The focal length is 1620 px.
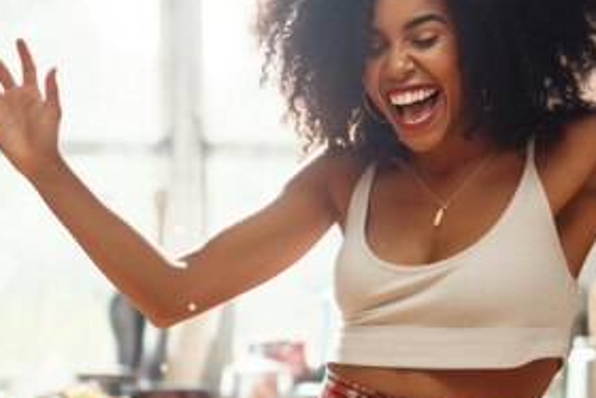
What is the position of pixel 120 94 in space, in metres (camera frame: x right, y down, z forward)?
(-0.48, -0.28, 4.42)

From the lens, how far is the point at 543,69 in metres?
2.49

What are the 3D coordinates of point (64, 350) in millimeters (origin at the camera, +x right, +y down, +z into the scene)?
(-625, 406, 4361)

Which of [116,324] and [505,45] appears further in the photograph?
[116,324]

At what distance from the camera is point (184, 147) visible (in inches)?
174

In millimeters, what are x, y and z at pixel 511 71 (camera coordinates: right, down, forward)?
(321, -191, 2426)

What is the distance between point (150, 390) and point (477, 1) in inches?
66.0

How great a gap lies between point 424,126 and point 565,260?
1.00 ft

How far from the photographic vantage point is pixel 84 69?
4.43m

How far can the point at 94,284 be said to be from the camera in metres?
4.37

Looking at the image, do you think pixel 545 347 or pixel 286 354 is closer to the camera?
pixel 545 347

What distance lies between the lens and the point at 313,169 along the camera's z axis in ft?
8.69

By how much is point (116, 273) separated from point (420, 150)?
53 centimetres

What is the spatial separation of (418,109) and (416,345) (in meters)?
0.34

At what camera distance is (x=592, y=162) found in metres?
2.41

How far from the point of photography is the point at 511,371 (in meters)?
2.33

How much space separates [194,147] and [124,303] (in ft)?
1.85

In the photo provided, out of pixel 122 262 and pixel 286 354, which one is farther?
pixel 286 354

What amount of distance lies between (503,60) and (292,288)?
6.75 feet

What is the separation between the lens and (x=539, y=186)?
2.36 metres

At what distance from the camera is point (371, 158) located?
2.59 m
